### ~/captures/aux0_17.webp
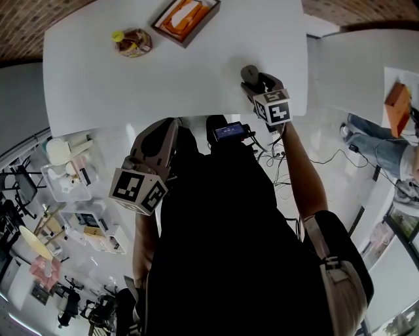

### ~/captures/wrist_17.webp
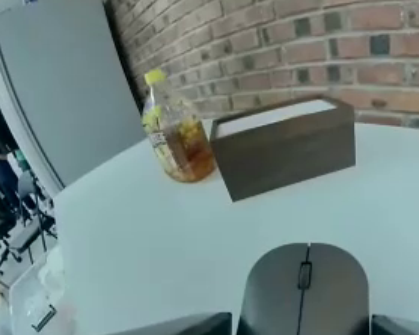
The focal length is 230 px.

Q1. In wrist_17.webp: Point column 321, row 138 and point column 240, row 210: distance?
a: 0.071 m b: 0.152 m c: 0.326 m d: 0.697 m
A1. b

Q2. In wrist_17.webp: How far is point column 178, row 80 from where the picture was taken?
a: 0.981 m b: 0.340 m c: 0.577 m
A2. a

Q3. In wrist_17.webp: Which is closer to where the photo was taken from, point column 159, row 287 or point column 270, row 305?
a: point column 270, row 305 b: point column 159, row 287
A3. a

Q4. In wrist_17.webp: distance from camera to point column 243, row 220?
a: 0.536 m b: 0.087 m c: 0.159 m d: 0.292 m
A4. d

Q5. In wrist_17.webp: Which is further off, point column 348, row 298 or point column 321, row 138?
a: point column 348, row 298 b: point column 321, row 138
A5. b

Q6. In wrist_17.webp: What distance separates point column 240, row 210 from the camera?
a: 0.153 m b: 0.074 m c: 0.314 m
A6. c

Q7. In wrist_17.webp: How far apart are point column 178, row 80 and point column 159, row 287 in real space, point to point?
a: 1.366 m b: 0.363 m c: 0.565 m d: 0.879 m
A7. d

